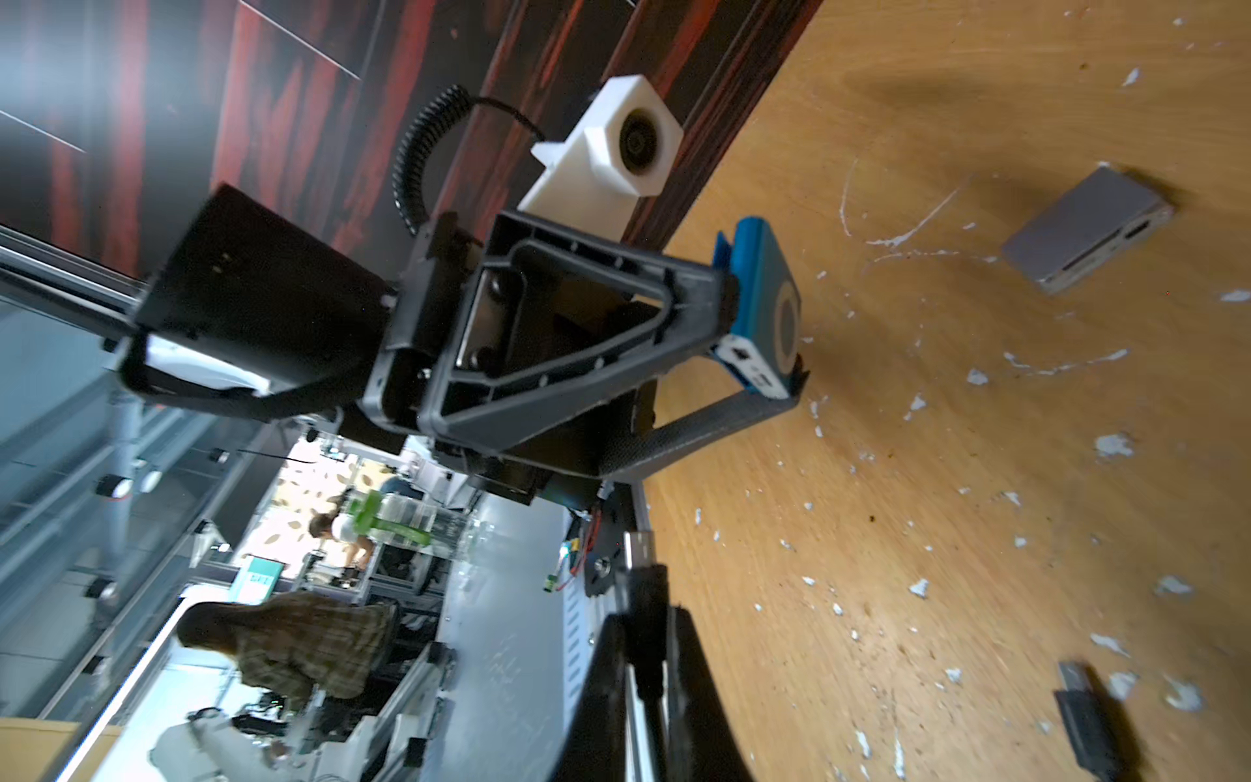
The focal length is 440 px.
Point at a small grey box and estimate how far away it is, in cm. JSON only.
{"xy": [1109, 213], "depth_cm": 16.2}
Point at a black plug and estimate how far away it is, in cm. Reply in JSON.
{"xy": [1088, 726], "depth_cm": 12.3}
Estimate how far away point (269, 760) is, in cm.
72.1
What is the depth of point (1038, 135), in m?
0.205
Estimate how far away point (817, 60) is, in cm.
41.3
